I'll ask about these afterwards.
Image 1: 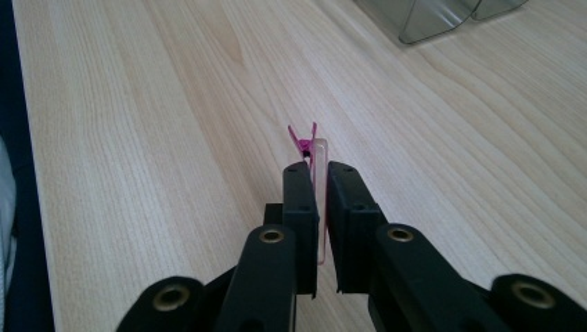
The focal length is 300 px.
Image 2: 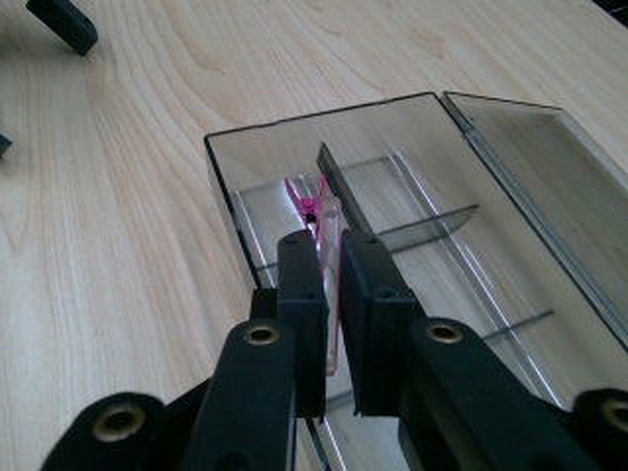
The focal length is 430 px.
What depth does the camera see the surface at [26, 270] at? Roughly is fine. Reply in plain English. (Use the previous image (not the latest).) It's about 0.15 m away.
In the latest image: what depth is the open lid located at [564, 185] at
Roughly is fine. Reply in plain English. Roughly 0.27 m.
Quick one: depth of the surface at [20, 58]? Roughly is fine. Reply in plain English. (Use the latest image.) 0.26 m.
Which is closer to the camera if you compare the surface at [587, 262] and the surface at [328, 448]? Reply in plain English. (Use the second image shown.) Pretty sure it's the surface at [328, 448].
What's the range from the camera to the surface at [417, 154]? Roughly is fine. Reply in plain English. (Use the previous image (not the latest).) Maybe 0.16 m.
